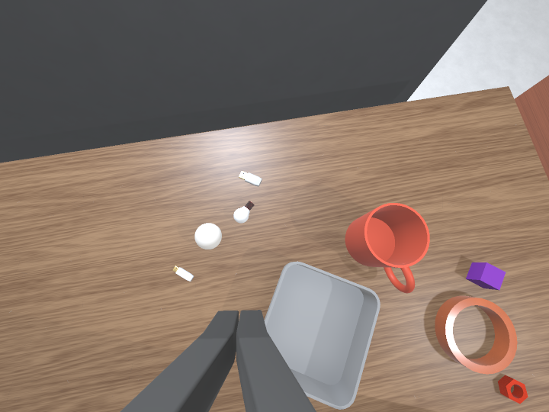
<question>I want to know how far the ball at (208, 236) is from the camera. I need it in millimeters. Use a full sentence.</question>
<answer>The ball at (208, 236) sits 364 mm from the camera.</answer>
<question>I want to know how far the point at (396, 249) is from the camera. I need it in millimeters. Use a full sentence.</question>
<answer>The point at (396, 249) is at a depth of 383 mm.</answer>
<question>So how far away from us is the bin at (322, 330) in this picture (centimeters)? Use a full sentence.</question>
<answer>In this image, the depth of the bin at (322, 330) is roughly 36.8 cm.</answer>
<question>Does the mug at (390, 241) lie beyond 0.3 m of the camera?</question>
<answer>yes</answer>
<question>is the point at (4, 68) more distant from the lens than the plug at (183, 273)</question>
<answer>yes</answer>
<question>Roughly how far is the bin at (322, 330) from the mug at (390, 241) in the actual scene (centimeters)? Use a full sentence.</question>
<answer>Between the bin at (322, 330) and the mug at (390, 241), the distance is 16.9 cm.</answer>
